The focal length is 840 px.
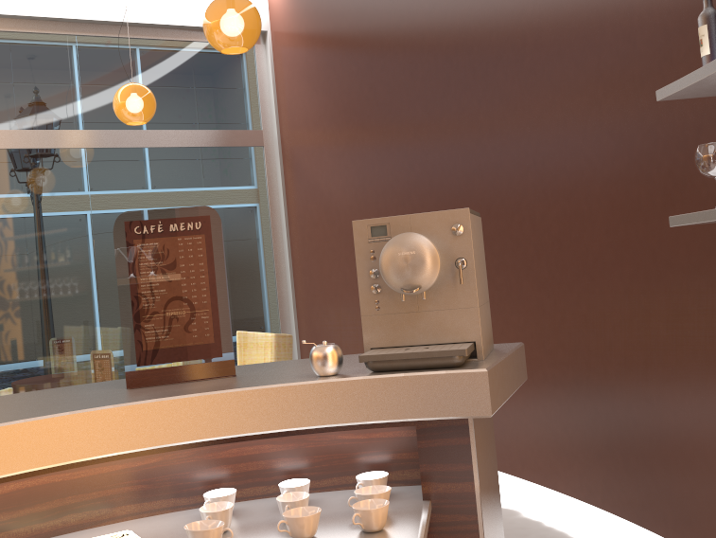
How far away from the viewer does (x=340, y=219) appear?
21.3 ft

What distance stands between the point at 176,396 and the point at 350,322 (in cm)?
477

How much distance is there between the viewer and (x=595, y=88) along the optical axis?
377 cm

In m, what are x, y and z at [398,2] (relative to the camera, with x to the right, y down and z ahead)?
(0.27, -1.76, 5.53)

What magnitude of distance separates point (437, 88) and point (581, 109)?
145cm

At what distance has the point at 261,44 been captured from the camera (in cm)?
732

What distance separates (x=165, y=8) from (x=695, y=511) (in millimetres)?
5460

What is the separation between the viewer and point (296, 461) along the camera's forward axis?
1.95 metres

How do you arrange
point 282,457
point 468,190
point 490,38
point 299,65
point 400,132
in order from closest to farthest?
point 282,457, point 490,38, point 468,190, point 400,132, point 299,65

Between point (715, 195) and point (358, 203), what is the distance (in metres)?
3.45

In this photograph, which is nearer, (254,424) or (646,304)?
(254,424)

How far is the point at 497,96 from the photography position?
15.1 ft

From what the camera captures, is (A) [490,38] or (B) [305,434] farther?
(A) [490,38]

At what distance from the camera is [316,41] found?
660 cm

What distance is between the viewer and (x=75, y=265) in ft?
21.0

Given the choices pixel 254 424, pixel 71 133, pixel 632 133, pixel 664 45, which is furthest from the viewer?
pixel 71 133

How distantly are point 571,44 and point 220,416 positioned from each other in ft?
9.39

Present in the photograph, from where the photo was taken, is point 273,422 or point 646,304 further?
point 646,304

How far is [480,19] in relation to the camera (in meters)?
4.71

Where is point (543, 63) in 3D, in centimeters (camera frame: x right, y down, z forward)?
(91, -101, 418)

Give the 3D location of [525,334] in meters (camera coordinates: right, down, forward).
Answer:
(0.90, 0.35, 4.57)

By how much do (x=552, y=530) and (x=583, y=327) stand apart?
99cm

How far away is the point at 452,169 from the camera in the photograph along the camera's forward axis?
16.8 feet
